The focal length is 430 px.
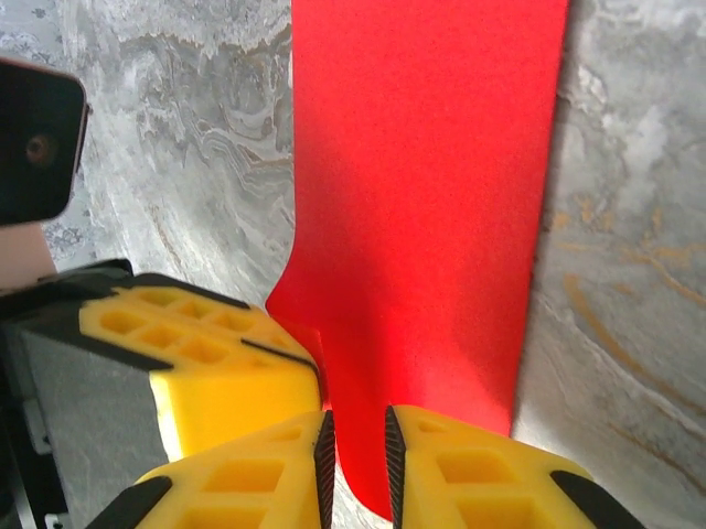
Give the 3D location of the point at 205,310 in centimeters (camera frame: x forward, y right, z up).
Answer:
(13.0, -4.5, -1.4)

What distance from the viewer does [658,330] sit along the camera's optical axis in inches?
2.88

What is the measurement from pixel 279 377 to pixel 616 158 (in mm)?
85

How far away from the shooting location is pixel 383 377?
0.432ft

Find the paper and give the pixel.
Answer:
(426, 187)

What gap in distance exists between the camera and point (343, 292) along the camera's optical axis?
0.464 ft

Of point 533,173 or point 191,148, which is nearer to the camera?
point 533,173

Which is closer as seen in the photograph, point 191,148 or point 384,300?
point 384,300

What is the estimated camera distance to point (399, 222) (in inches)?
4.56

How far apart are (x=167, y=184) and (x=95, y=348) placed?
0.20 metres

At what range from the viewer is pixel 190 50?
0.21 metres

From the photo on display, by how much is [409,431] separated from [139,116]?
30.7 centimetres

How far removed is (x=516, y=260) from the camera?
0.299ft

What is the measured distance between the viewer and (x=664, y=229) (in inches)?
2.75

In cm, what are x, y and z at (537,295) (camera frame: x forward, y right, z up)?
(9.0, 3.8, -0.6)

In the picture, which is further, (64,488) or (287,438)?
(64,488)

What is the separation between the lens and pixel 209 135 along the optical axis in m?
0.21

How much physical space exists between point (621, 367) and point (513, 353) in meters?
0.02
